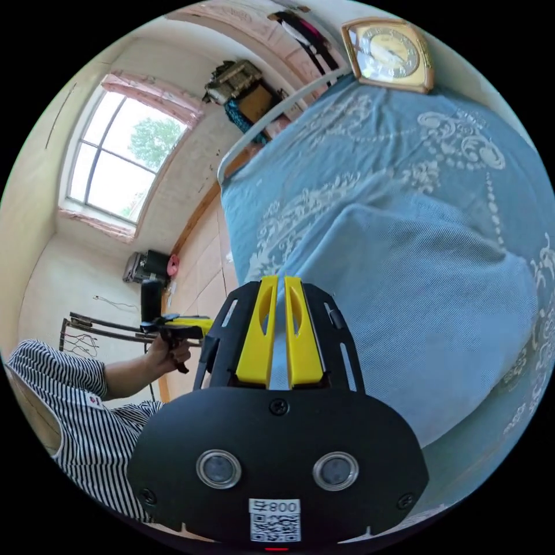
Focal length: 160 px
nearer the camera? the spot at pixel (369, 253) or the spot at pixel (150, 180)
The spot at pixel (369, 253)
What's the camera depth reading for the spot at pixel (143, 219)? Round it.
9 ft
Which is more close to camera, the spot at pixel (361, 287) or the spot at pixel (219, 288)?
The spot at pixel (361, 287)
distance from the spot at pixel (369, 253) to the spot at pixel (143, 219)? Round it.
15 ft
Distance of the spot at pixel (152, 260) from camera < 5 ft? Answer yes or no.
No
How far is the spot at pixel (225, 277) from the spot at pixel (152, 260)? Round it.
10 ft
